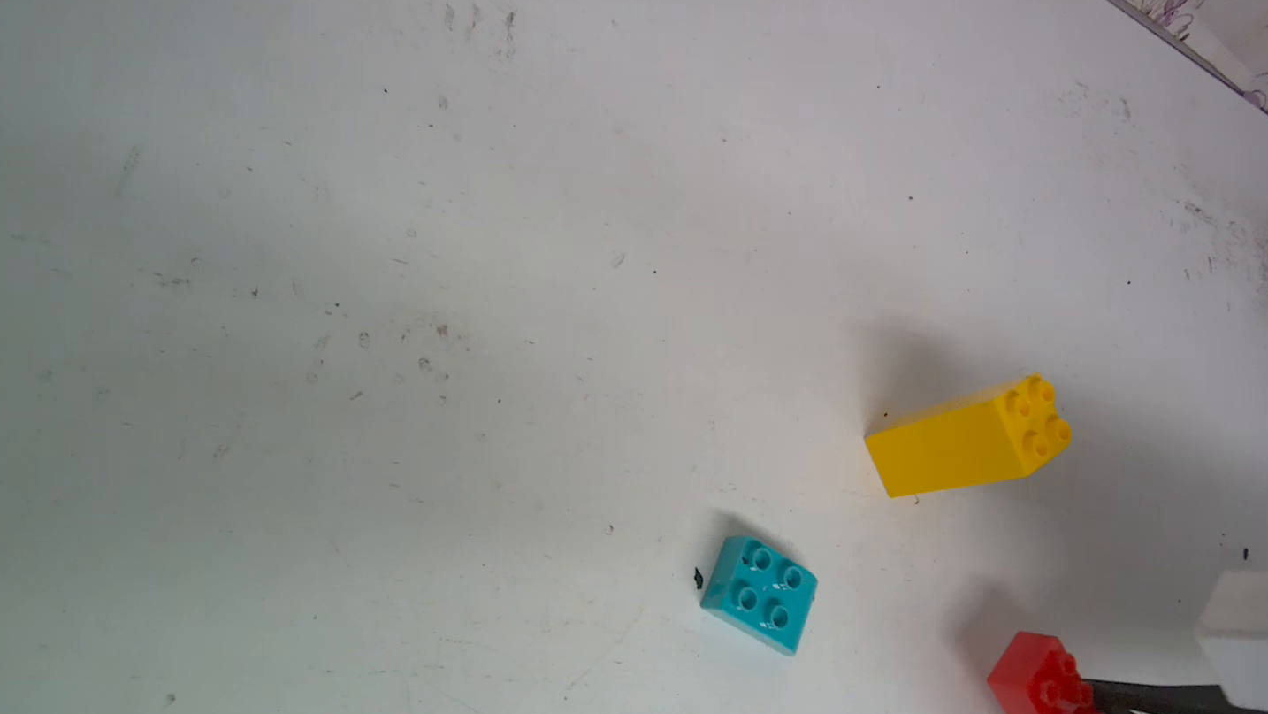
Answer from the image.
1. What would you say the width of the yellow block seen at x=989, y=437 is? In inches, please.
~1.4 in
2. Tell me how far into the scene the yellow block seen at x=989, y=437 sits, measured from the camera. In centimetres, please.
~24.4 cm
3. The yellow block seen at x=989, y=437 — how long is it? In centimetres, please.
~8.1 cm
